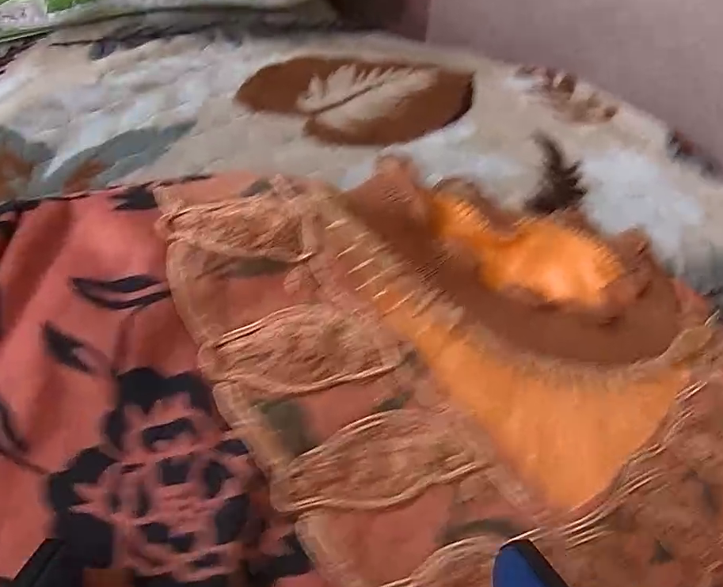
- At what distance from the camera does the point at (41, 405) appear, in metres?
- Looks like 0.114 metres.
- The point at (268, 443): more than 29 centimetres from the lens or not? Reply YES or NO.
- NO
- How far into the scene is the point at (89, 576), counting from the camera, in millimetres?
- The point at (89, 576) sits about 91 millimetres away.
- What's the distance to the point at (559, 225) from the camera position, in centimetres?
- It's about 20.6 centimetres away.
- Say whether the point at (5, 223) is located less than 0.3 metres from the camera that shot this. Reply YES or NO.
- YES
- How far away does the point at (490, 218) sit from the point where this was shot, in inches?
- Roughly 7.7 inches from the viewpoint.
